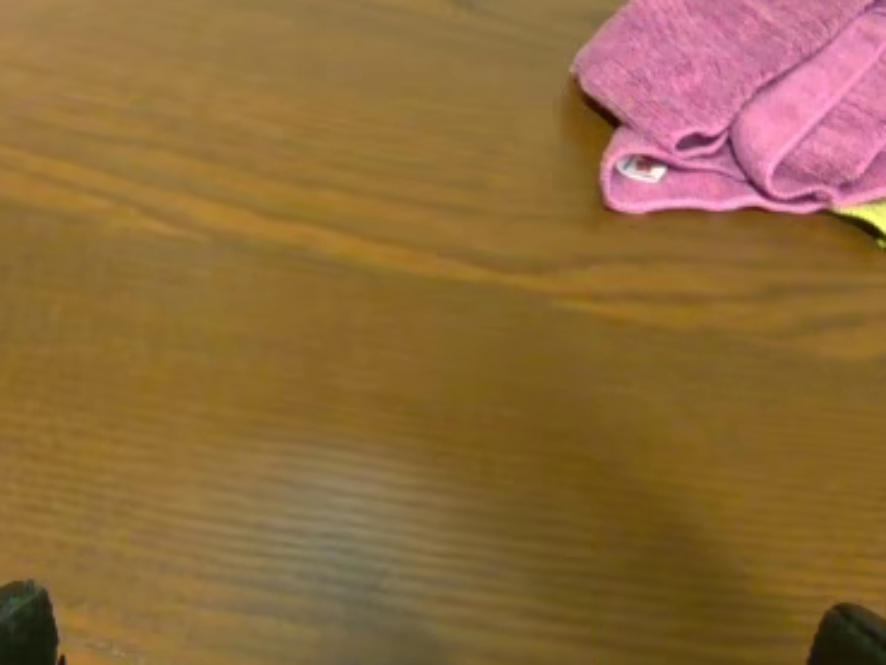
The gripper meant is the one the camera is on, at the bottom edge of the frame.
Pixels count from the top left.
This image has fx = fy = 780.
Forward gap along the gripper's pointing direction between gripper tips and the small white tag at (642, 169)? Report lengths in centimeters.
About 31.0cm.

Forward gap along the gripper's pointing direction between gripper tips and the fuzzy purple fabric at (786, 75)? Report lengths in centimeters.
About 35.2cm.

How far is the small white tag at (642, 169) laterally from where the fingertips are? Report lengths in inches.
Just about 3.9in to the right.

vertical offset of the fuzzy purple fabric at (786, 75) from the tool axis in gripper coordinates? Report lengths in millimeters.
It's 44mm up in the gripper's frame.

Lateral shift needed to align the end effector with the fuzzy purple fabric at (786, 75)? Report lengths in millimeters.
About 180mm to the right.

